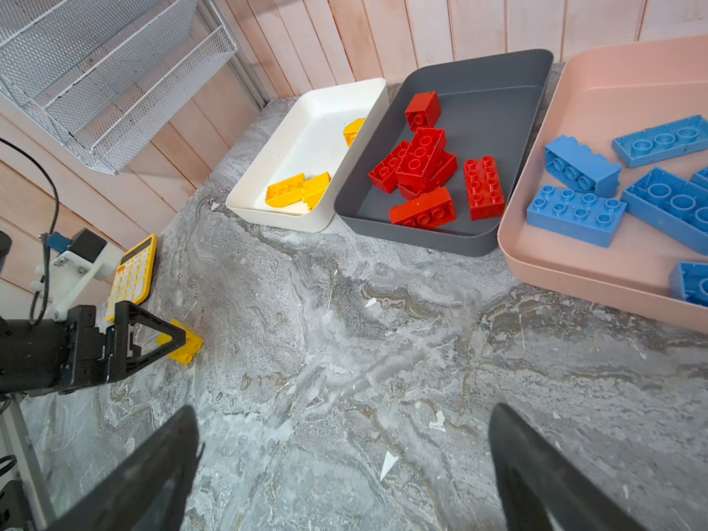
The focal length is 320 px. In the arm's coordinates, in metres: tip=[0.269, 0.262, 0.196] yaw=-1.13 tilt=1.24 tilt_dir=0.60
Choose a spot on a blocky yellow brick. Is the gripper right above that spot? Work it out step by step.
Blocky yellow brick: at (315, 187)
Going straight down, the gripper lands at: (451, 491)
Gap right in the picture ≈ -0.099 m
Gap up in the picture ≈ 0.310 m
Picture right, in the arm's axes = (cos(yaw), sin(yaw)) = (cos(-1.13), sin(-1.13)) = (0.427, -0.904)
Picture up, in the arm's axes = (-sin(yaw), cos(yaw)) = (0.904, 0.427)
Move = gap right × picture right + gap up × picture up = -0.099 × (0.427, -0.904) + 0.310 × (0.904, 0.427) = (0.238, 0.222) m
Target = tip + move = (0.269, 0.262) + (0.238, 0.222) = (0.507, 0.484) m
Length of the move = √(0.238² + 0.222²) = 0.325 m
Lined up (within 0.02 m)? 0.325 ≥ 0.02, so no
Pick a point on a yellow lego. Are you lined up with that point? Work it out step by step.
Yellow lego: at (283, 193)
Going straight down, the gripper lands at: (451, 491)
Gap right in the picture ≈ -0.159 m
Gap up in the picture ≈ 0.340 m
Picture right, in the arm's axes = (cos(yaw), sin(yaw)) = (cos(-1.13), sin(-1.13)) = (0.427, -0.904)
Picture up, in the arm's axes = (-sin(yaw), cos(yaw)) = (0.904, 0.427)
Move = gap right × picture right + gap up × picture up = -0.159 × (0.427, -0.904) + 0.340 × (0.904, 0.427) = (0.239, 0.289) m
Target = tip + move = (0.269, 0.262) + (0.239, 0.289) = (0.508, 0.551) m
Length of the move = √(0.239² + 0.289²) = 0.375 m
Lined up (within 0.02 m)? 0.375 ≥ 0.02, so no
